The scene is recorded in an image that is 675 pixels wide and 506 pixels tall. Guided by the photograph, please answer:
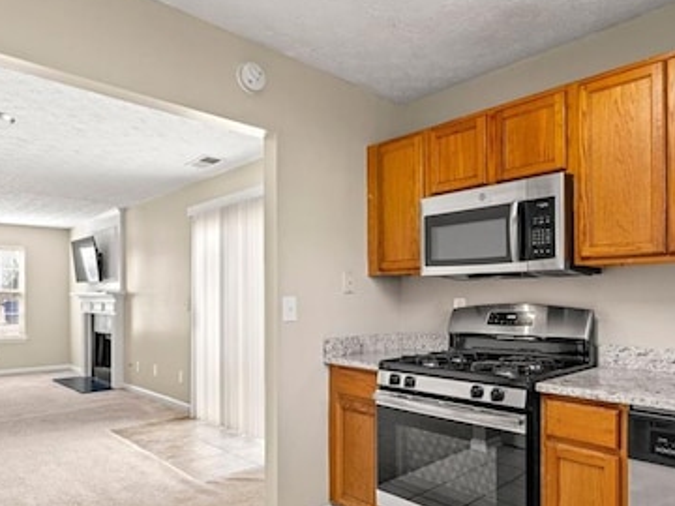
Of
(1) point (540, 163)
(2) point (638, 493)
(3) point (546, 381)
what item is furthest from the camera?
(1) point (540, 163)

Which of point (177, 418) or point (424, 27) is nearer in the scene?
point (424, 27)

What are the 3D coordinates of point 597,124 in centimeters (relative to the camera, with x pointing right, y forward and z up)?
(112, 219, 54)

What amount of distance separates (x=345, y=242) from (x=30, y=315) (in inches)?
309

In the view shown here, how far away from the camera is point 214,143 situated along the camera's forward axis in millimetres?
4363

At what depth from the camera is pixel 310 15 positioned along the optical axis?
2476 millimetres

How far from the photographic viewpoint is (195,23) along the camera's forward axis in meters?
2.52

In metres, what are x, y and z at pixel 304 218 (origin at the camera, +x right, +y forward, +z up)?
(-0.17, 2.87, 0.17)

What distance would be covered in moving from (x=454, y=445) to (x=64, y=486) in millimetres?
2845

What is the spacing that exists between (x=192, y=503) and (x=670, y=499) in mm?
2665

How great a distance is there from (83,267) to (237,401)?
447 cm

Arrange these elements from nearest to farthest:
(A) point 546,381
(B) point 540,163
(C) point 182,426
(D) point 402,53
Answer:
(A) point 546,381 < (B) point 540,163 < (D) point 402,53 < (C) point 182,426

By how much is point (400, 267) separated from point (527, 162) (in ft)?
3.03

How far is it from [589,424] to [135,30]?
2.43 m

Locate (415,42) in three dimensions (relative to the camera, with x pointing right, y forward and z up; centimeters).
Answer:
(40, 268, 104)

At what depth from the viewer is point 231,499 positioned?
3140 mm

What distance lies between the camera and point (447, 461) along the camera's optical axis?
2.14 m

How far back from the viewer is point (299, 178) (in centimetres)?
287

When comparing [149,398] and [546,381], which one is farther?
[149,398]

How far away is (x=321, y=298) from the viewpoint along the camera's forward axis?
9.50ft

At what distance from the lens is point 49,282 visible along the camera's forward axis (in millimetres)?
9030

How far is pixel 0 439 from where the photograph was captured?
4677 millimetres

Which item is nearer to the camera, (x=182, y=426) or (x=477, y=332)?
(x=477, y=332)
